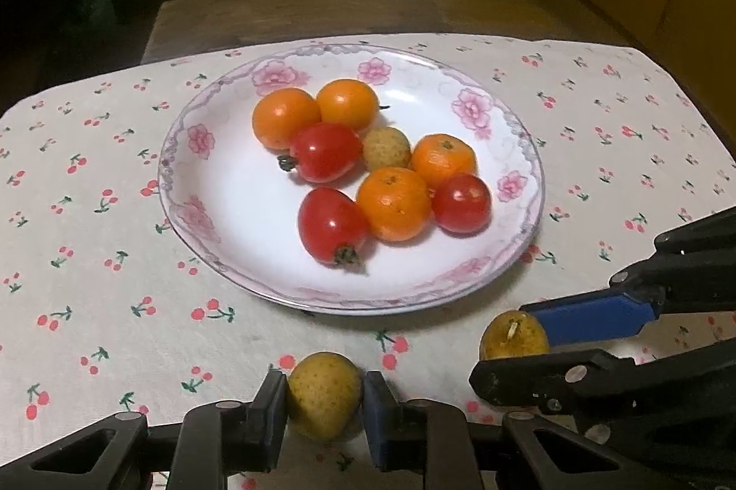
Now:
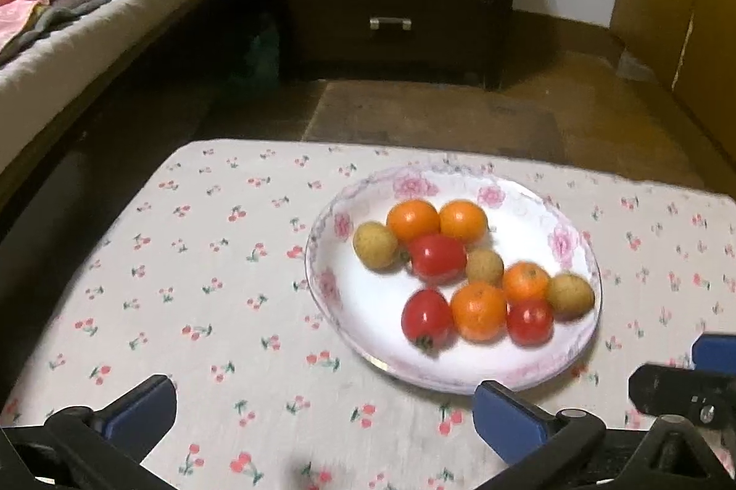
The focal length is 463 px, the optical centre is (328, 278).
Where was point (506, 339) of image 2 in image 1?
[437, 232]
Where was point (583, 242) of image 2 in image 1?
[497, 102]
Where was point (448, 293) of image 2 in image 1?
[350, 190]
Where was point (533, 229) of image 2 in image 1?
[433, 99]
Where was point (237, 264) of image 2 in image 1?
[86, 222]
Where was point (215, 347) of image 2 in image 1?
[80, 332]
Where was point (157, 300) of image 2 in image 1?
[4, 293]
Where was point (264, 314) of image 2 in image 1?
[129, 274]
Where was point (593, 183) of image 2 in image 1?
[487, 45]
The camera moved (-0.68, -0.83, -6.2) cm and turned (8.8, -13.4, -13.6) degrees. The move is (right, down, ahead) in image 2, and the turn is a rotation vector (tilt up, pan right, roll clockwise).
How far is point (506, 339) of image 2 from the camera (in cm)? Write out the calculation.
Same point in image 1: (437, 232)
Lens distortion: too large to triangulate
Depth ≈ 26.1 cm
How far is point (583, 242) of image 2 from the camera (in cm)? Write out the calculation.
Same point in image 1: (497, 102)
Lens distortion: too large to triangulate
Depth ≈ 27.3 cm
